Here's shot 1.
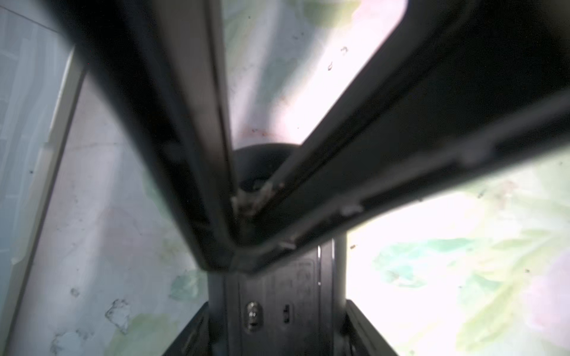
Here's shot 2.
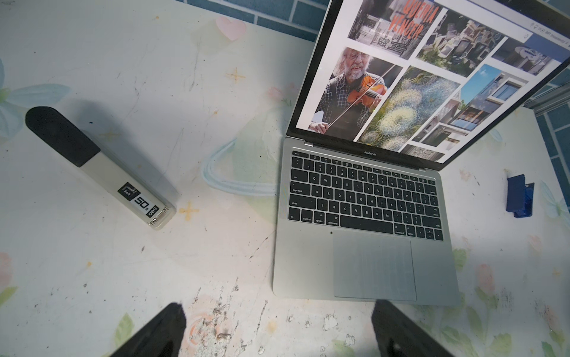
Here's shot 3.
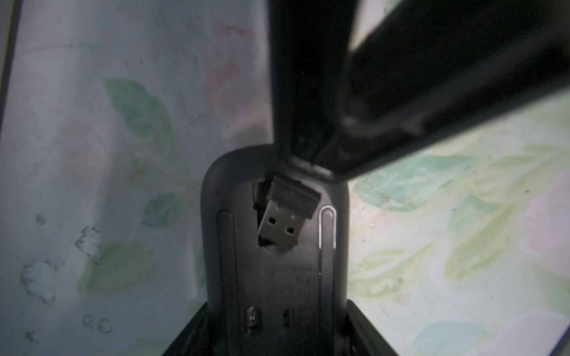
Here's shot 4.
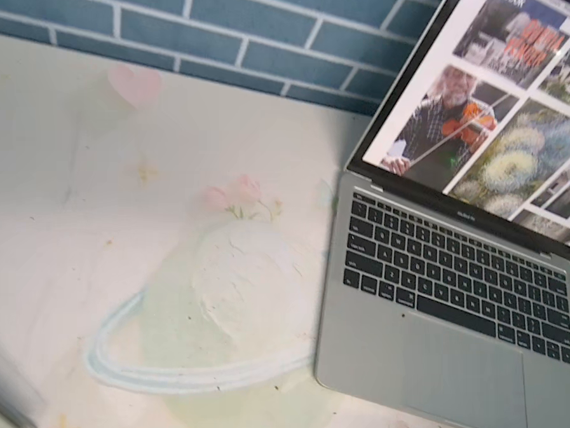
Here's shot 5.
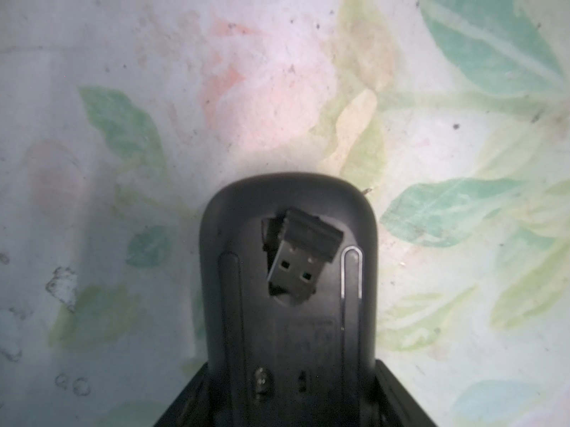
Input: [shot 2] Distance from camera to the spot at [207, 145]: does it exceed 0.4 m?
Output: no
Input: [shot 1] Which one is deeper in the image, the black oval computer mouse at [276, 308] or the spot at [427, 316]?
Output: spot at [427, 316]
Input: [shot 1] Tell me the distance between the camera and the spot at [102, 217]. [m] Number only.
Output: 0.096
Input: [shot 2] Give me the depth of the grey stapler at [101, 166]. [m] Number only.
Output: 0.205
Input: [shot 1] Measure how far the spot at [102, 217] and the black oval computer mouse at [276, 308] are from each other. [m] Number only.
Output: 0.093
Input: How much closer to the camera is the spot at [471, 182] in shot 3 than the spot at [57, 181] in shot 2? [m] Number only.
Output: 0.143
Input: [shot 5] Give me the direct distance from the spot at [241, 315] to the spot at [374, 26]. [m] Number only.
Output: 0.094
